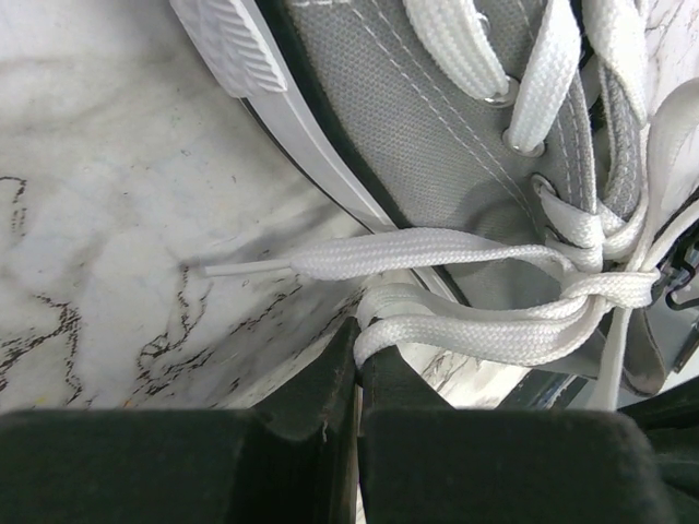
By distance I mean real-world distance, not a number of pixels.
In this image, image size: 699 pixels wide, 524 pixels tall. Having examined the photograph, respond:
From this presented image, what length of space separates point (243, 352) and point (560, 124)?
0.099 meters

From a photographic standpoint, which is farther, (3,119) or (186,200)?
(186,200)

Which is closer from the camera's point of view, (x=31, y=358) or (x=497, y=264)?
(x=31, y=358)

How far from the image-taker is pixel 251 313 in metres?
0.130

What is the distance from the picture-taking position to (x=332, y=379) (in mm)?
93

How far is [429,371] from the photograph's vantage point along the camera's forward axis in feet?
0.697

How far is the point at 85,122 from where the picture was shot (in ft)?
0.285

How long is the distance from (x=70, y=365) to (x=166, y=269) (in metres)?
0.028

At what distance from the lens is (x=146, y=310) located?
0.363 feet

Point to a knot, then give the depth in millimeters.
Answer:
[611,286], 106 millimeters

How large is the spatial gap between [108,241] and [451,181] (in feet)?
0.242

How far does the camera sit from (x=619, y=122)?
9.5cm

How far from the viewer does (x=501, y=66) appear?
84 mm

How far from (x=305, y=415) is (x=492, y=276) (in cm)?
7.7

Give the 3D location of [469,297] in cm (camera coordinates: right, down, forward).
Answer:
(3.7, 1.1, 14.2)

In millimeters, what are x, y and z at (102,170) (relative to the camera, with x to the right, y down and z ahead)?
(-46, -17, 92)

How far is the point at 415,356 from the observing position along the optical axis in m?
0.199
